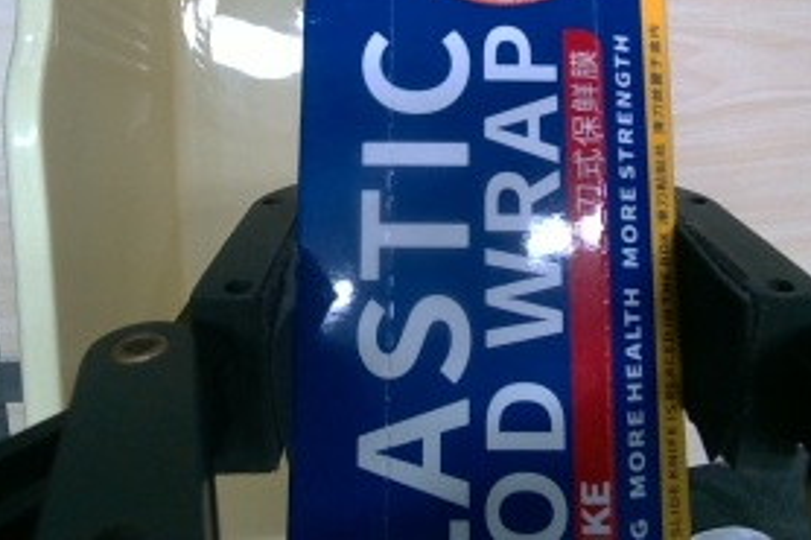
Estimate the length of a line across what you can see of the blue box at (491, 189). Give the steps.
Real size: about 5.2 cm
Opposite edges: (299, 189), (675, 189)
Apparent size = 675 - 299 = 376 px
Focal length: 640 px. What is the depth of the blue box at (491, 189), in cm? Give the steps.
Distance from the camera = focal length * real size / apparent size = 640 * 5.2 / 376 = 8.9 cm
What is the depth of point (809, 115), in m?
0.40
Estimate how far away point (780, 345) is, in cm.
7.2
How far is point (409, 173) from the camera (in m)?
0.09
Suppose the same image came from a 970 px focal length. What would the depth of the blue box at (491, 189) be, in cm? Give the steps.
Distance from the camera = focal length * real size / apparent size = 970 * 5.2 / 376 = 13.4 cm
